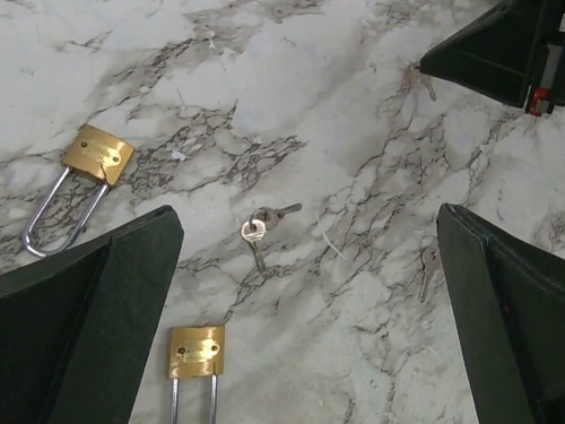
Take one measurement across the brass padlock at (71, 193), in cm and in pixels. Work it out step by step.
Real size ≈ 2.4 cm
Edge pixels: (54, 183), (95, 207)
Apparent size = √((95 - 54)² + (207 - 183)²) = 48 px
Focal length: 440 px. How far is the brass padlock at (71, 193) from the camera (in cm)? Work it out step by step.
Distance from the camera = focal length · real size / apparent size = 440 · 2.4 / 48 = 22.0 cm
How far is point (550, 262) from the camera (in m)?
0.095
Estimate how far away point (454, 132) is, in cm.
40.7
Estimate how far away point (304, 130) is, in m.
0.329
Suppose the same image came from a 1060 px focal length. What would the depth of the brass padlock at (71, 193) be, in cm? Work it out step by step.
Distance from the camera = focal length · real size / apparent size = 1060 · 2.4 / 48 = 53.0 cm
